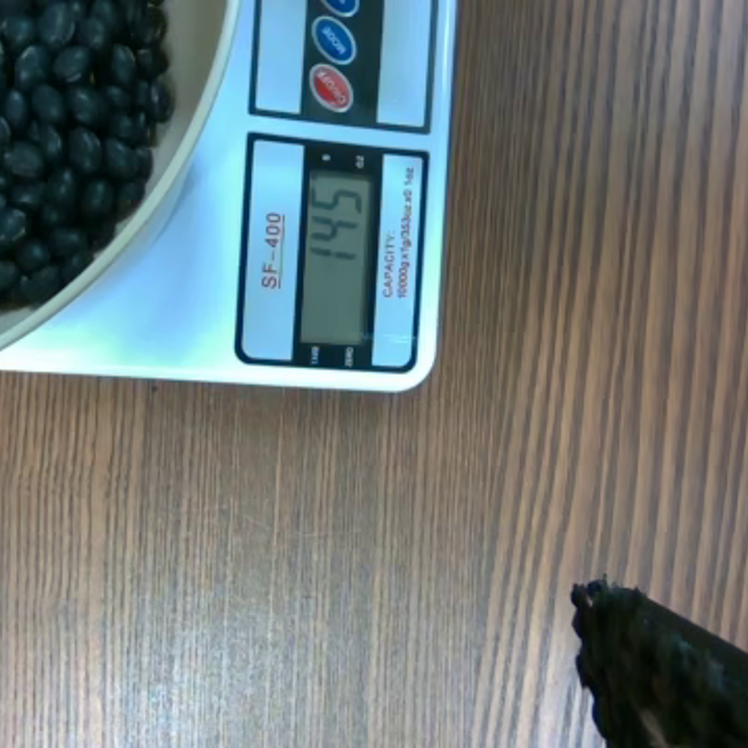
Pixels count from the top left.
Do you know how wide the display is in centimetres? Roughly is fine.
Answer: 2
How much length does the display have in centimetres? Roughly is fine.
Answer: 5
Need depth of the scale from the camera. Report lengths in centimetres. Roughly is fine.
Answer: 20
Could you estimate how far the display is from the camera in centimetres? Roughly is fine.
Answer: 20
